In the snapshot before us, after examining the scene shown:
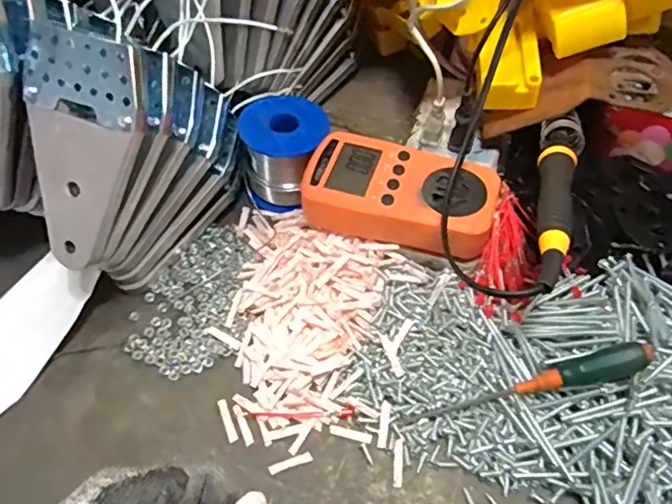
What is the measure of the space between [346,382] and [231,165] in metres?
0.179

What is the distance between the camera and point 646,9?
0.381 m

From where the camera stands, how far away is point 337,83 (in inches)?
20.04

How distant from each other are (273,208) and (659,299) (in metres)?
0.282

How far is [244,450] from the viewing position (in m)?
0.336

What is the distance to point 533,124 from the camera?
407 millimetres

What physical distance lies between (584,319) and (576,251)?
0.155 ft

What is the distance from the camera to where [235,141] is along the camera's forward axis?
40.6 centimetres

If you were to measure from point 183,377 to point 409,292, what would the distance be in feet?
0.516

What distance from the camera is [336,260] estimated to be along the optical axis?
376 millimetres

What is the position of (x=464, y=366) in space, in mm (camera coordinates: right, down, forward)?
(81, 72, 345)

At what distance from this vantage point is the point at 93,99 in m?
0.303

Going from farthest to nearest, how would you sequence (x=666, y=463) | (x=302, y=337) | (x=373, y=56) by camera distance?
(x=373, y=56), (x=302, y=337), (x=666, y=463)

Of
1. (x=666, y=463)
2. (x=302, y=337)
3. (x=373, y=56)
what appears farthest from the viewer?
(x=373, y=56)

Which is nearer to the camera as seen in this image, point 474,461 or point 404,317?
point 474,461

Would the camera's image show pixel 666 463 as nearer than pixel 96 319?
Yes

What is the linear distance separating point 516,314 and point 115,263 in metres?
0.262

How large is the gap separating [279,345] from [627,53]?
0.330 m

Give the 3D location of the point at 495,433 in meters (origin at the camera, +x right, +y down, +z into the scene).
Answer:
(0.096, 0.108, 0.327)

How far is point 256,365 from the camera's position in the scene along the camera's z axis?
0.361 metres

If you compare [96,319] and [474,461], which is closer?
[474,461]

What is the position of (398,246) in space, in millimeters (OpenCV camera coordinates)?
(43, -4, 381)

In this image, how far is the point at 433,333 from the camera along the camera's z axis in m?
0.357
